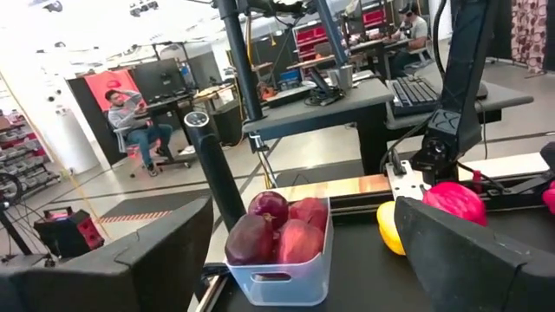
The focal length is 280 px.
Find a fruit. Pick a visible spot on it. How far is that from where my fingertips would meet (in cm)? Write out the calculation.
Where the fingertips would meet: at (305, 207), depth ≈ 11.0 cm
Fruit: at (249, 243), depth ≈ 36.9 cm
Forward = object depth − fingertip depth = 36.9 − 11.0 = 25.9 cm
Right of the fingertips ≈ -5.0 cm
Down from the fingertips ≈ 9.2 cm
Total distance = √(forward² + right² + down²) = √(25.9² + (-5.0)² + 9.2²) = 27.9 cm
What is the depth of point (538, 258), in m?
0.060
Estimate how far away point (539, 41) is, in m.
3.710
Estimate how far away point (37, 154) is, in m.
4.796
